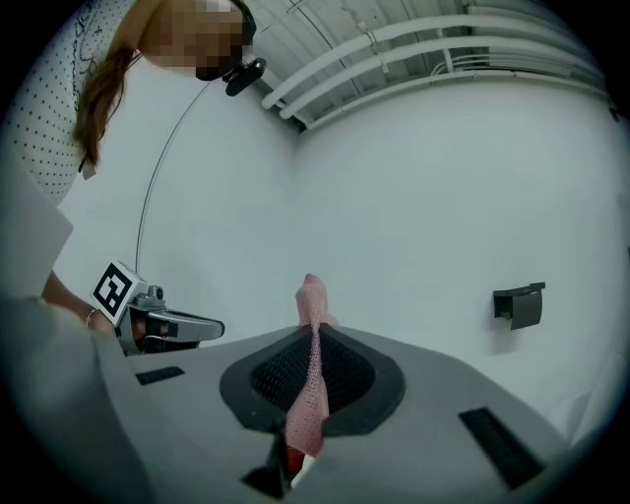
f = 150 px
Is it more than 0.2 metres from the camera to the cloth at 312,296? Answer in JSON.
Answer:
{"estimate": false}
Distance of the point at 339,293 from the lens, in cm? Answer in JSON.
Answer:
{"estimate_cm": 70.7}
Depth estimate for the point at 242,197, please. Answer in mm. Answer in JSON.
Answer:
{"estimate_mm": 718}
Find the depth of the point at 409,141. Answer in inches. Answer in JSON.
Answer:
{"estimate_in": 24.8}
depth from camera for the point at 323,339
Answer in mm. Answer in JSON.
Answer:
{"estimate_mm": 95}
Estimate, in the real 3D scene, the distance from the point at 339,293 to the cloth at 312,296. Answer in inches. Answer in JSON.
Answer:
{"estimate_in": 24.6}
